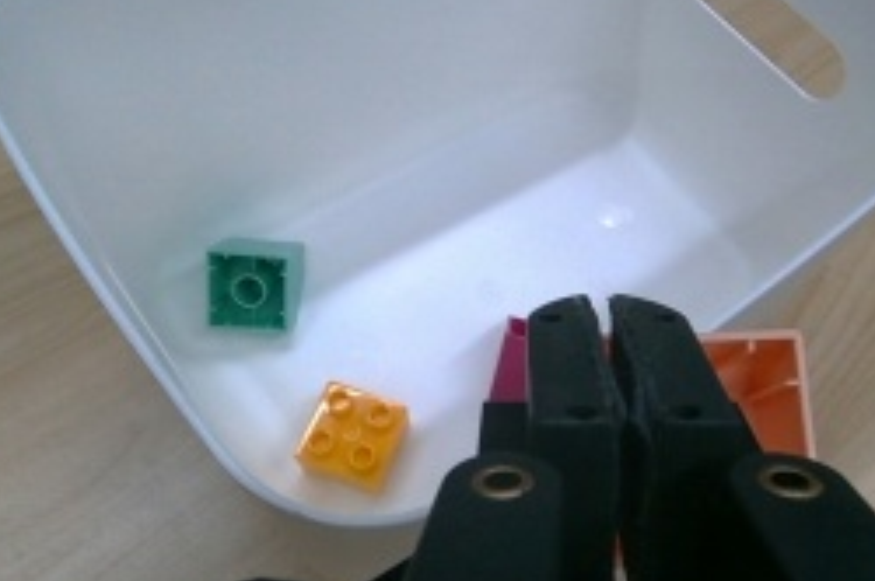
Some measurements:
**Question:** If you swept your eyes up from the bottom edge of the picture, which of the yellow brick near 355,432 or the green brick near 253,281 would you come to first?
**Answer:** the yellow brick

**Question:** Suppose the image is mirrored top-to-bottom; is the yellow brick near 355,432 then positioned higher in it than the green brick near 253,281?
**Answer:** yes

